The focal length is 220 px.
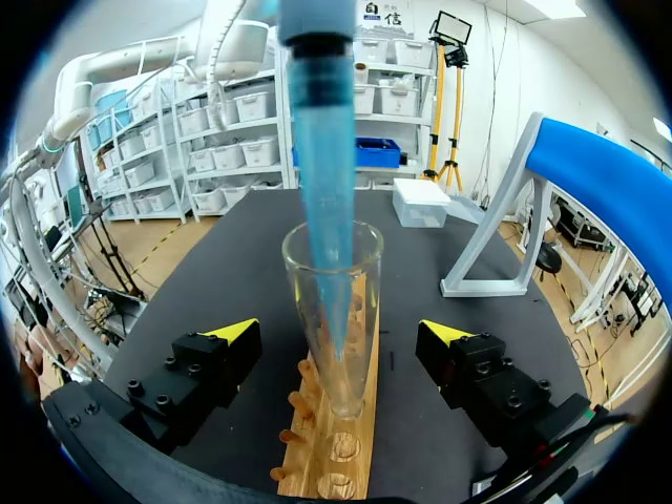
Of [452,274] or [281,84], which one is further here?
[281,84]

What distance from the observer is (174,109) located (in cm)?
140.6

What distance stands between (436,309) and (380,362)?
112 millimetres

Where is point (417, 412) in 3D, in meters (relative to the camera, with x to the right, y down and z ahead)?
(0.077, 0.167, 0.165)

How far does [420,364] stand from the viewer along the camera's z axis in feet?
0.691

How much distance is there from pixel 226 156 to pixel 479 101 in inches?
101.23

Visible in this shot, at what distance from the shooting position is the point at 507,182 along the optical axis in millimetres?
193

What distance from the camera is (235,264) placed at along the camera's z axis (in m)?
0.363

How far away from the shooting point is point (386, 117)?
1428 mm

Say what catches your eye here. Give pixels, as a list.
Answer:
- test tube [334,305]

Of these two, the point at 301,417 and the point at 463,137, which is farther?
the point at 463,137

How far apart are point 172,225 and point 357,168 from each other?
2.229 metres

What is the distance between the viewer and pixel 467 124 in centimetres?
178.4

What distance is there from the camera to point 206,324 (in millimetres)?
252

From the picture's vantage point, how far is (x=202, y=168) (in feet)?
6.048

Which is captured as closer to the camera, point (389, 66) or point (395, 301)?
point (395, 301)

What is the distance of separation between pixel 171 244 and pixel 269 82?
6.170 ft

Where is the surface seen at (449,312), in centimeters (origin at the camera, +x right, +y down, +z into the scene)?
(15.0, 9.2, 26.8)
